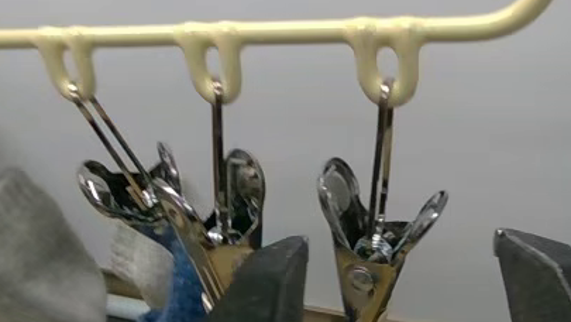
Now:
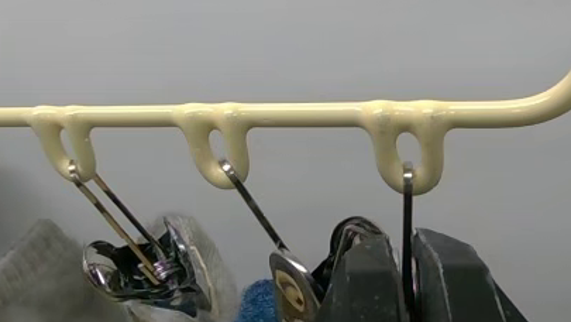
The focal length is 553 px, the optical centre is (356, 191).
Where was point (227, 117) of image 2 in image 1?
moved
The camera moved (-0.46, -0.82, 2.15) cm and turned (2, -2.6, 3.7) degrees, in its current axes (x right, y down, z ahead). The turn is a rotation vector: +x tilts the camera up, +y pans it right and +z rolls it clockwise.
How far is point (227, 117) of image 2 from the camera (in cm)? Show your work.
Same point in image 1: it moved, so can't triangulate
Estimated depth ≈ 15.4 cm
